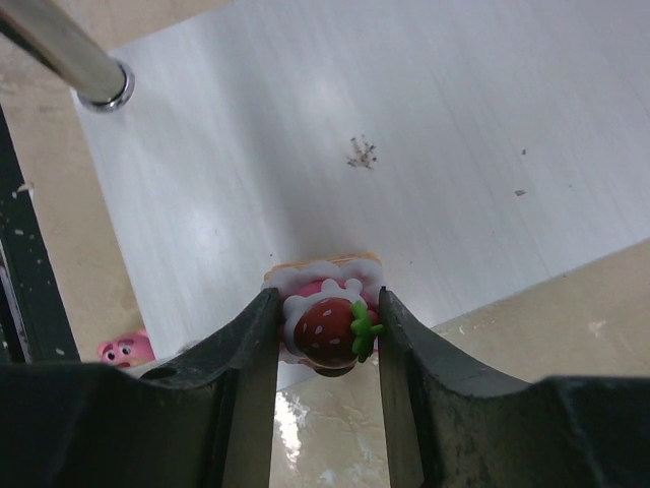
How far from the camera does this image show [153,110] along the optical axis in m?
0.208

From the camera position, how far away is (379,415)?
0.244m

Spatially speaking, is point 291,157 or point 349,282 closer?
point 349,282

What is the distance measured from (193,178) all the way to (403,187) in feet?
0.348

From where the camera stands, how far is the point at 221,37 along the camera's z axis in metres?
0.213

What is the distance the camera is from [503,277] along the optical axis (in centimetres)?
19.0

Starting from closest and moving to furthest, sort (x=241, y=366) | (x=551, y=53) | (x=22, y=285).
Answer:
(x=241, y=366)
(x=551, y=53)
(x=22, y=285)

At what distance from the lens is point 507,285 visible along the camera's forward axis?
18.9cm

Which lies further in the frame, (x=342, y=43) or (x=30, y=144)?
(x=30, y=144)

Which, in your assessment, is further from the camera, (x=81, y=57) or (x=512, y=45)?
(x=512, y=45)

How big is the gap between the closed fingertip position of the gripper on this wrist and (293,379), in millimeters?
60

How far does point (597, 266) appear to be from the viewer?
0.819ft

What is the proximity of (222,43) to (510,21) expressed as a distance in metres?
0.152

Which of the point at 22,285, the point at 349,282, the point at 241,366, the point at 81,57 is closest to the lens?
the point at 241,366

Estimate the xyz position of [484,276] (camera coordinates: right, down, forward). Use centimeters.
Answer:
(7.2, 1.2, 19.0)

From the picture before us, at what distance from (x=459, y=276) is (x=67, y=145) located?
27.4 centimetres

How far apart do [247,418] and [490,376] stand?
0.048 meters

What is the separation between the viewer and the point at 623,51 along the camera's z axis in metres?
0.201

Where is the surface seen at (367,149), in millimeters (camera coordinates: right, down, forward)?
(17, -50, 202)

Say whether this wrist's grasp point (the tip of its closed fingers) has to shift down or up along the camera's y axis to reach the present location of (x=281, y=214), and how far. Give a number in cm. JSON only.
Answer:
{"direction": "up", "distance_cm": 3.6}

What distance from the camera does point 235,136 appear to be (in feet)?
0.672

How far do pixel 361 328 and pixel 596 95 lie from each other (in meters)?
0.177

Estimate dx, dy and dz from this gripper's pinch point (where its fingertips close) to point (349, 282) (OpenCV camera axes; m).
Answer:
(0.008, -0.006, -0.003)

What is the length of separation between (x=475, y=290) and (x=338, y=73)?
13.0cm

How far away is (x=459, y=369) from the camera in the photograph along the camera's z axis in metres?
0.076

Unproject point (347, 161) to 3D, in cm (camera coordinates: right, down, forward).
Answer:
(0.7, -4.5, 20.1)

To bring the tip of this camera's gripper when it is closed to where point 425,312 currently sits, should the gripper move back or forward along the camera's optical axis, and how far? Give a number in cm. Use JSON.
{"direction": "forward", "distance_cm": 4.0}
